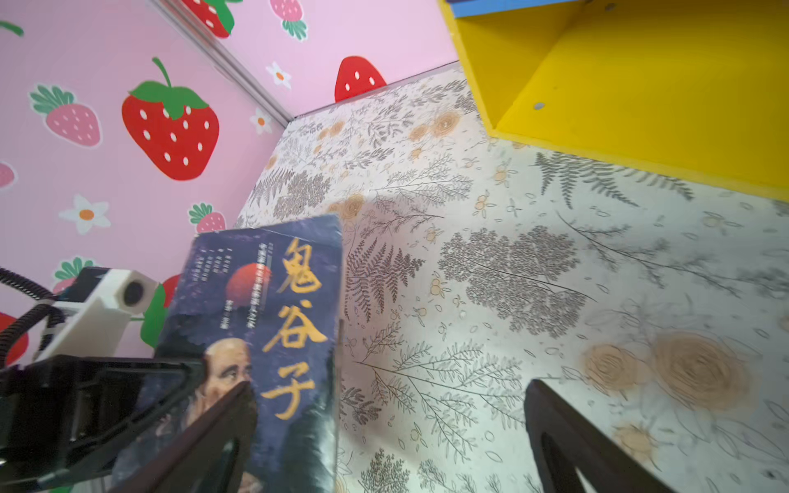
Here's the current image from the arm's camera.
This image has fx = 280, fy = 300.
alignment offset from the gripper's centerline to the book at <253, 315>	0.109 m left, 0.064 m down
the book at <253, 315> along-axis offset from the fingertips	0.114 m
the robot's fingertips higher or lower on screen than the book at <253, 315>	lower
